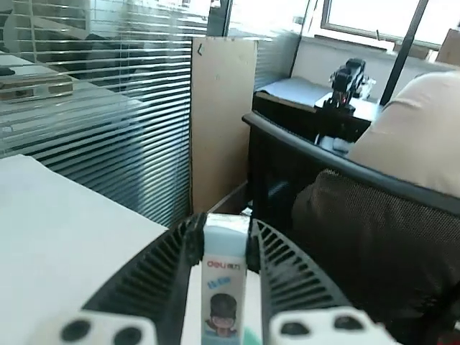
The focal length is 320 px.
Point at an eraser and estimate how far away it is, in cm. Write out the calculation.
Pixel: (224, 284)
Edges: (201, 285), (245, 286)
Apparent size = √((245 - 201)² + (286 - 285)²) = 44 px
Actual size ≈ 1.8 cm
Distance = focal length · actual size / apparent size = 320 · 1.8 / 44 = 13.1 cm
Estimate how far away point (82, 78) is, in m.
0.76
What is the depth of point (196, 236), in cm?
12.2
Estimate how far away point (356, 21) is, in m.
2.01
